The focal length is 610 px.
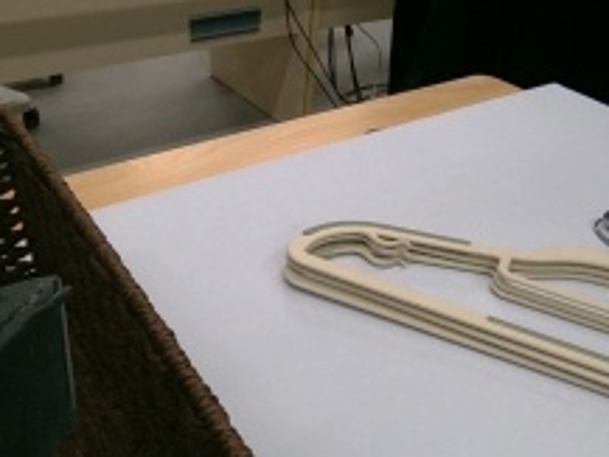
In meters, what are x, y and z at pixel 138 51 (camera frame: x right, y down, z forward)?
(-0.416, -0.441, 1.535)

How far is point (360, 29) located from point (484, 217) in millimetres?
1753

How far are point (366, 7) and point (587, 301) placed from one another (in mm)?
1601

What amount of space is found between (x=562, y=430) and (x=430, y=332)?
3.62 inches

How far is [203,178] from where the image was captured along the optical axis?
55.4 centimetres

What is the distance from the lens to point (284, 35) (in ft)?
5.77

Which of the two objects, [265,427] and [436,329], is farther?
[436,329]

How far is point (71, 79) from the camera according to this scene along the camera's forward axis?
2.19 metres

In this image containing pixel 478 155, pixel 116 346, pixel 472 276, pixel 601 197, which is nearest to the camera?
pixel 116 346

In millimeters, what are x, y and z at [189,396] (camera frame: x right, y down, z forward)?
(-34, 50, 177)

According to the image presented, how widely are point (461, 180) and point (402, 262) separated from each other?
5.47 inches

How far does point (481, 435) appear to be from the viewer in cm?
31.9

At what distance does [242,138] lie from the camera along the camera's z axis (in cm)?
62.3

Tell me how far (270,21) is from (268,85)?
13.23 inches

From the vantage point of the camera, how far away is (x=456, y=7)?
5.032 ft

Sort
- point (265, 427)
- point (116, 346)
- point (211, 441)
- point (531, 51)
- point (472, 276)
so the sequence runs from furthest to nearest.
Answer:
point (531, 51) > point (472, 276) > point (265, 427) > point (116, 346) > point (211, 441)

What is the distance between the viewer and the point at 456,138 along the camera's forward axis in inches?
24.11

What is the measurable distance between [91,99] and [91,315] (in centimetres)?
194.7

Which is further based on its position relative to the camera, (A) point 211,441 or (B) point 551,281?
(B) point 551,281

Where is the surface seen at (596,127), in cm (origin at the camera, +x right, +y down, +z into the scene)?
(30.3, -10.4, 65.3)

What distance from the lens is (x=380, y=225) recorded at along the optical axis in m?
0.45

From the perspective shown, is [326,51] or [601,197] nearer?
[601,197]

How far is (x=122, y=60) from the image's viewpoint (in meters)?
1.52
